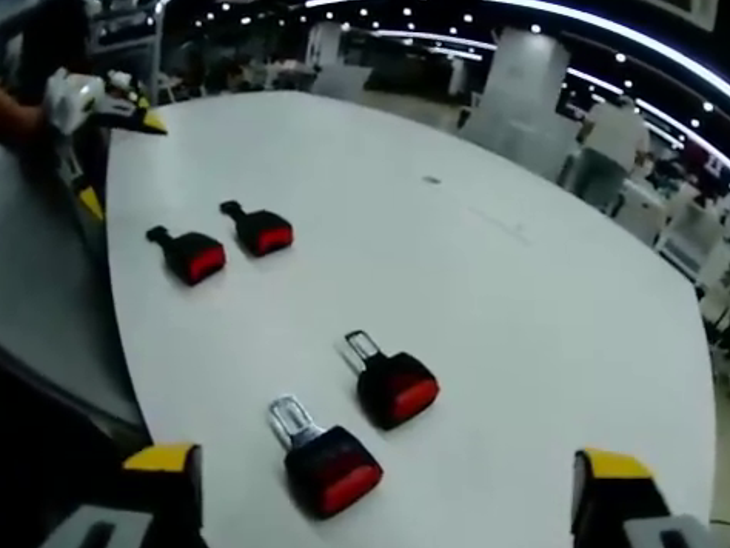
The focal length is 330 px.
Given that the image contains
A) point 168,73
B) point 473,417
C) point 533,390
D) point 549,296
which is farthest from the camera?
point 168,73

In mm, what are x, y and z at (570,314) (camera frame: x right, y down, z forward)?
(276, 48, 374)

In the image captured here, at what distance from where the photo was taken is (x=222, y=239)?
38.2cm

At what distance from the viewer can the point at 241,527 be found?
14.4 cm

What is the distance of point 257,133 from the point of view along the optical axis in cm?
82.2

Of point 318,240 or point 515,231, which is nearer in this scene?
point 318,240

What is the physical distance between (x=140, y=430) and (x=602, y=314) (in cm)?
57.3

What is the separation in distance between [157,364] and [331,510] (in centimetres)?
18.4

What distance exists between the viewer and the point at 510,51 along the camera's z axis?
3865 millimetres

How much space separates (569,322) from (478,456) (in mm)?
249

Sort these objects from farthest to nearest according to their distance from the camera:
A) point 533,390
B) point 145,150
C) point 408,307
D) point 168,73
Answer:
point 168,73
point 145,150
point 408,307
point 533,390

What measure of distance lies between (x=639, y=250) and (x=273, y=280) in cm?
97.5

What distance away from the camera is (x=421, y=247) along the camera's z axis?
435 mm

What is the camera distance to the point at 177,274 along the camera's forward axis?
12.49 inches

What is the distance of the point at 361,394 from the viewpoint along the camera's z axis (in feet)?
0.769

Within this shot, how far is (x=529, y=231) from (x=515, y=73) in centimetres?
504.1

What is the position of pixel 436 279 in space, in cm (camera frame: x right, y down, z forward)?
(8.5, 0.6, 38.1)

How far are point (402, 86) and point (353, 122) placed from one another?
4.686m

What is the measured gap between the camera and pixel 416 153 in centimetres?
84.9

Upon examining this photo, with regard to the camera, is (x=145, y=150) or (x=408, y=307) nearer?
(x=408, y=307)

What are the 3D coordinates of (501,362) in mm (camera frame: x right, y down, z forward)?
(133, 84, 290)

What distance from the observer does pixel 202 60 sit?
11.952 ft

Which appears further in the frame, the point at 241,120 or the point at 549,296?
the point at 241,120
